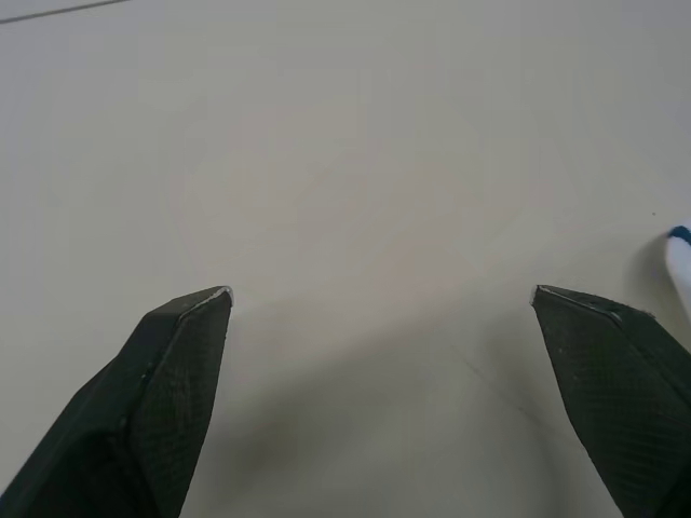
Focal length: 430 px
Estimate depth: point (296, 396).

approximately 107 mm

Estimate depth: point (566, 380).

approximately 85 mm

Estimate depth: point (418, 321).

approximately 121 mm

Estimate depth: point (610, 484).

approximately 72 mm

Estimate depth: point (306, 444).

approximately 100 mm

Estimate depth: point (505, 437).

approximately 101 mm

